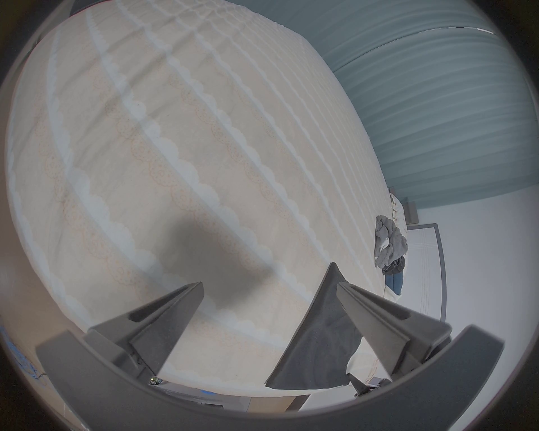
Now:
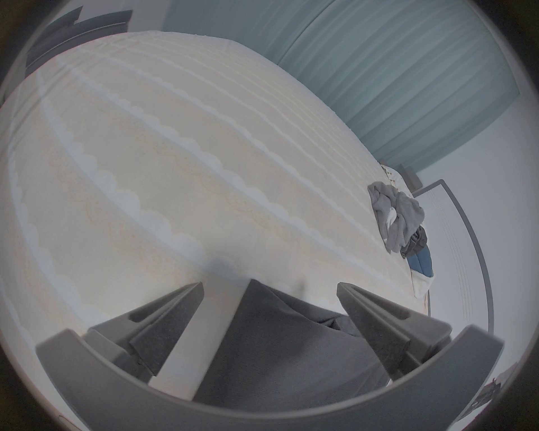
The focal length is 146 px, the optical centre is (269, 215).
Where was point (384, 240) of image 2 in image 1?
[375, 257]
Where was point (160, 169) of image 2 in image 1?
[311, 205]
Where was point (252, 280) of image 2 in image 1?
[332, 263]
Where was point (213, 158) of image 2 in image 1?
[326, 200]
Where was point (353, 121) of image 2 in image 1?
[380, 148]
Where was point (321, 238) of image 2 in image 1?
[351, 249]
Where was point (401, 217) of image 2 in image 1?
[391, 246]
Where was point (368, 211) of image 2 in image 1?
[372, 236]
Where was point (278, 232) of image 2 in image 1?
[340, 243]
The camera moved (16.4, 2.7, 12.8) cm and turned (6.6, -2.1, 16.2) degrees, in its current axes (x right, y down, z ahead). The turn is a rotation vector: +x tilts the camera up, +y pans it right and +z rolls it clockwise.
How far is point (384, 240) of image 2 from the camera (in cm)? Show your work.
Same point in image 1: (375, 257)
Lens distortion: too large to triangulate
Depth by eye ~ 30.8 cm
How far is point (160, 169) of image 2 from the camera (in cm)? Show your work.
Same point in image 1: (311, 205)
Lens distortion: too large to triangulate
Depth by eye ~ 10.1 cm
